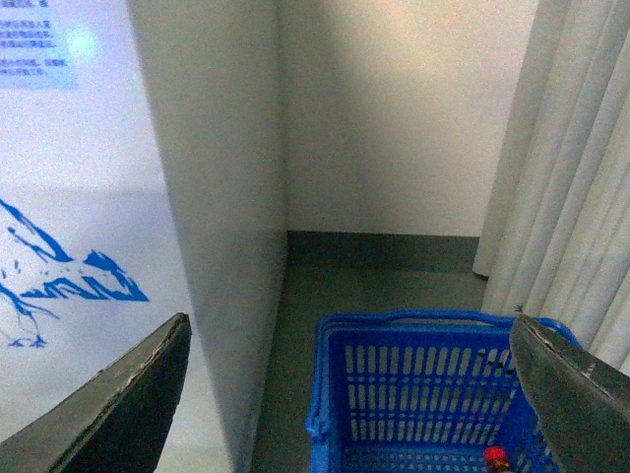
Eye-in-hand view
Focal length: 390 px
What depth does the camera see the drink at (495,457) at in cm? Leave out the unit.
=> 55.4
Is the surface at (88,273) at a shallower depth than the blue basket at (414,394)? (yes/no)
=> Yes.
Estimate how far from the lens the surface at (97,413) is. In cm, please. Leave out the unit.
=> 6.6
How far does the surface at (14,383) sit from the drink at (495,457) in cm? Leave out the unit.
=> 60.6
Checking: how far is the surface at (169,345) from my camera right now in cm? Leave out the unit.
=> 8.7
Where along the depth axis is the surface at (26,107), counting from the camera in cm? Leave out the unit.
=> 23.1
Is the surface at (14,383) nearer the camera than the surface at (193,284) is? (yes/no)
=> No.
Between the blue basket at (414,394) and the surface at (97,413), how far is it in cm? Leave out the unit.
=> 57.7
